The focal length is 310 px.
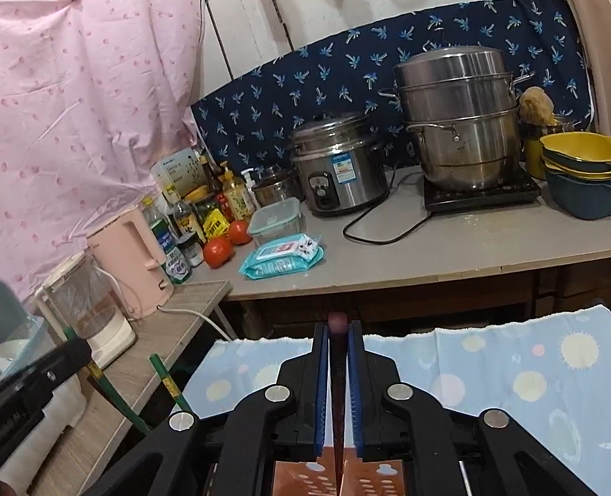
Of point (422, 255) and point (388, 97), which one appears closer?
point (422, 255)

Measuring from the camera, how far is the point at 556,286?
21.42 inches

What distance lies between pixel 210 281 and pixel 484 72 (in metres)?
0.78

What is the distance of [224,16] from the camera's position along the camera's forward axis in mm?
981

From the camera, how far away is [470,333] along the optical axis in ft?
1.26

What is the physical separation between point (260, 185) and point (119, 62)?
28.13 inches

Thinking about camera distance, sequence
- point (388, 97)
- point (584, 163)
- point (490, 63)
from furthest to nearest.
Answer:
point (388, 97) → point (490, 63) → point (584, 163)

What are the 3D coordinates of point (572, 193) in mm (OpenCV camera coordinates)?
(525, -115, 440)

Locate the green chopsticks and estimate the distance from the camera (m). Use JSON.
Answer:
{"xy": [167, 382], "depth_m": 0.212}

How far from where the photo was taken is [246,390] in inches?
16.91

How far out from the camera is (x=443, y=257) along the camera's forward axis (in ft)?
1.73

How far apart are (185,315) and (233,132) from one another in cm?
80.4

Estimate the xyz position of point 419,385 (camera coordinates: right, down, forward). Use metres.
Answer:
(0.140, 0.174, 0.344)

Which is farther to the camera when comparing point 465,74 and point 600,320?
point 465,74

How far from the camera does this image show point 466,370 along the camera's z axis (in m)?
0.33

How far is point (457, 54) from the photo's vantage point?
47.7 cm

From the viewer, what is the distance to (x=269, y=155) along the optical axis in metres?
1.17

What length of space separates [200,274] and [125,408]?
2.284ft
